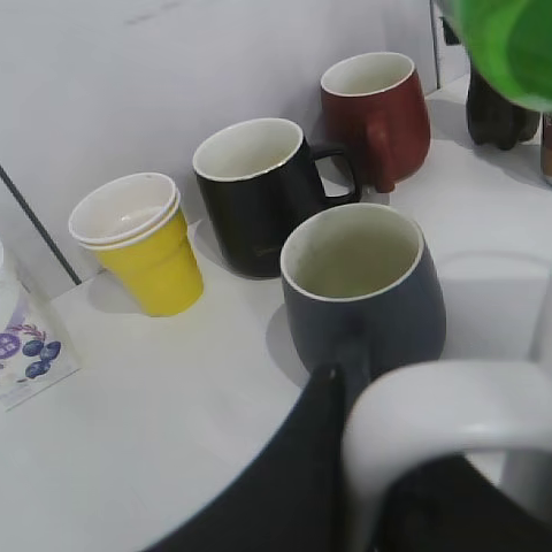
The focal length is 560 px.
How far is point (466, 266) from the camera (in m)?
0.394
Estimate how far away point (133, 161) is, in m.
0.447
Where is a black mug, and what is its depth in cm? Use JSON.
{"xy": [258, 190], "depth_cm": 37.7}
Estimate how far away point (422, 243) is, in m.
0.293
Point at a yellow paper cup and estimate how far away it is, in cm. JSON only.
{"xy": [140, 240], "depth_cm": 35.8}
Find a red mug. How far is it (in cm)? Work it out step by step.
Position in the image: (378, 115)
Edges: (327, 135), (427, 109)
Size in pixels = √((427 − 327)² + (135 − 109)²) = 103 px
Actual size ≈ 8.6 cm
Distance from the camera = focal length × actual size ÷ size in pixels = 560 × 8.6 ÷ 103 = 46.8 cm
